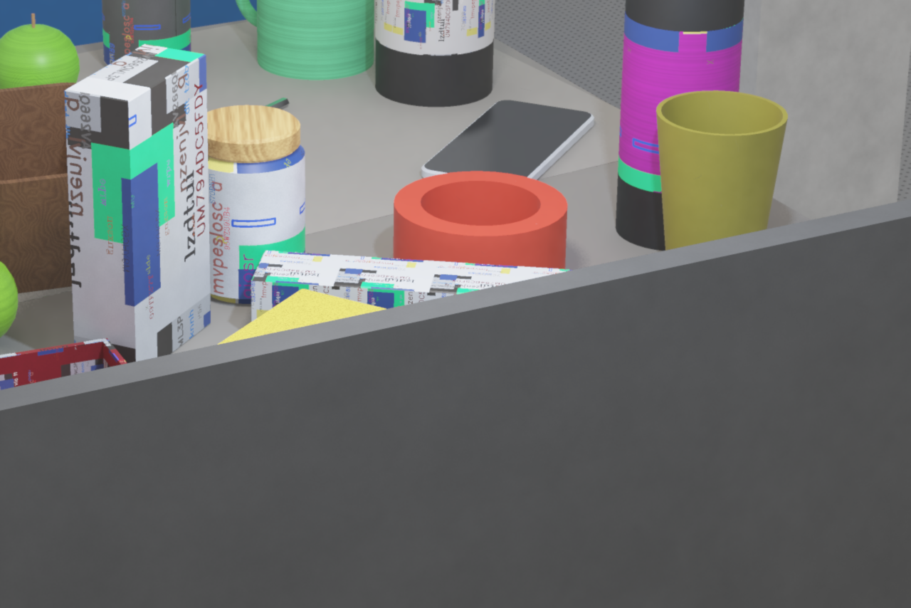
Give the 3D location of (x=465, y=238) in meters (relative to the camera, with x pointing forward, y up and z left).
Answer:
(1.755, 0.040, -0.006)

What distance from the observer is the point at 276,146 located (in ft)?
5.685

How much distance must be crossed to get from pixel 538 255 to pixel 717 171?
0.401ft

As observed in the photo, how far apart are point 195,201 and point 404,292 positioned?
0.135m

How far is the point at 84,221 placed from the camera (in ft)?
5.383

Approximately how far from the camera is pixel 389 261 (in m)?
1.738

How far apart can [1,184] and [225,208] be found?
0.139m

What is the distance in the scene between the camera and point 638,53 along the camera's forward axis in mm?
1820

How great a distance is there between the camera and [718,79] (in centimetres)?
181.9

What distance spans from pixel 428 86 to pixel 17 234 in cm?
43.2

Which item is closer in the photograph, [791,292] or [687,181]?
[791,292]

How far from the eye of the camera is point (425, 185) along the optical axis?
1.829m

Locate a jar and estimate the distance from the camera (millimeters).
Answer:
[252,194], 1736 millimeters

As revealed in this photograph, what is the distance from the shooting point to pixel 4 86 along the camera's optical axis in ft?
6.759

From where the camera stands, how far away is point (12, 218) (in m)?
1.758

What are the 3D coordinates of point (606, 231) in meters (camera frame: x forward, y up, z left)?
(1.890, 0.048, -0.099)

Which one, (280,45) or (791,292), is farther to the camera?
(280,45)

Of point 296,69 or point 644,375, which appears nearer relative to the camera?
point 644,375

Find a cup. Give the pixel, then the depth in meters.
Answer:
(717, 164), 1.751 meters
